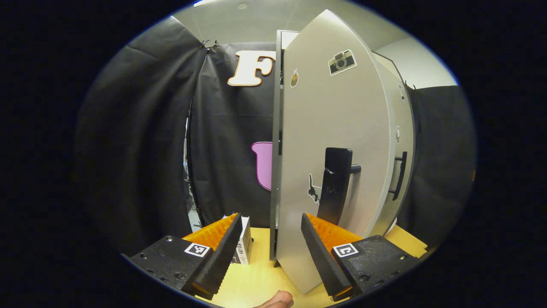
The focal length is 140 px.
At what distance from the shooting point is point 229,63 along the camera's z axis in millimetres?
568

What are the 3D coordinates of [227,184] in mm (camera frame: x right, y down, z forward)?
(-233, 167, 668)

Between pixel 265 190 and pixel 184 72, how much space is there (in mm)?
812

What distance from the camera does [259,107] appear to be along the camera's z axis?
61.4 cm

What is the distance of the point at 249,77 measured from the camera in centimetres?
57.9

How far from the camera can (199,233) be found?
8.1cm

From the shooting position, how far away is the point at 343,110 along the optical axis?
132 mm

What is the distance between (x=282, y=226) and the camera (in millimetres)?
309

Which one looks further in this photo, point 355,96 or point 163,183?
point 163,183

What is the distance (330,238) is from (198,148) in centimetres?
66.6

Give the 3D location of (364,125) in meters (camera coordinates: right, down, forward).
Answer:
(0.089, -0.034, 0.107)

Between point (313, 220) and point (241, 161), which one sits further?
point (241, 161)

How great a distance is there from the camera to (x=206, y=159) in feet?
2.023

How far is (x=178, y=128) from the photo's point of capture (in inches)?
19.93

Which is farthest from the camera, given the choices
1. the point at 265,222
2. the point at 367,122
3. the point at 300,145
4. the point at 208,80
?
the point at 265,222

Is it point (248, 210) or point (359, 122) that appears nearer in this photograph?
point (359, 122)

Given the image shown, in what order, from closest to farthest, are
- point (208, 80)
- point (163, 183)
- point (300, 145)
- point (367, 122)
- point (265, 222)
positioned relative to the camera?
point (367, 122)
point (300, 145)
point (163, 183)
point (208, 80)
point (265, 222)

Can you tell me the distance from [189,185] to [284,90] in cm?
66.1

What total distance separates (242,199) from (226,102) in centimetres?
57.6

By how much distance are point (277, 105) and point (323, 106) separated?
147mm

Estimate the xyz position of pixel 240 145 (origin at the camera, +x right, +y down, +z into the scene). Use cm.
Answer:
(-15.7, -6.1, 65.0)

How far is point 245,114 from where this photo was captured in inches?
24.44

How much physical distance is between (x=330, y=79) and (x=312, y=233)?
7.86 inches
